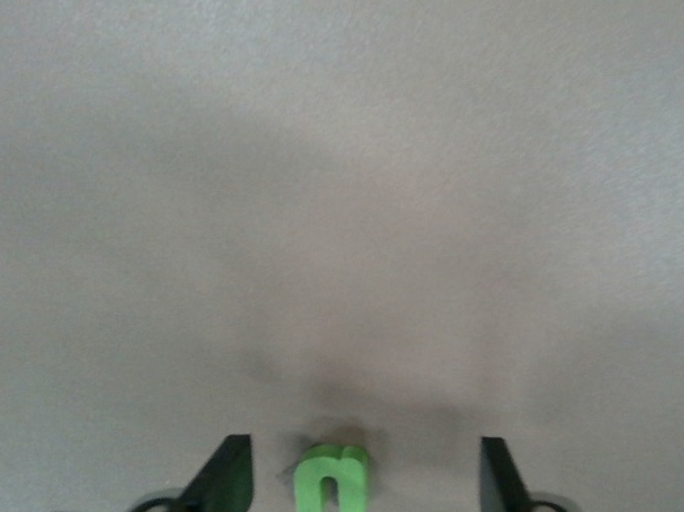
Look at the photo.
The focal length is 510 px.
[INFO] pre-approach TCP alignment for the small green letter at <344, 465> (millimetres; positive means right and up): -6, +6
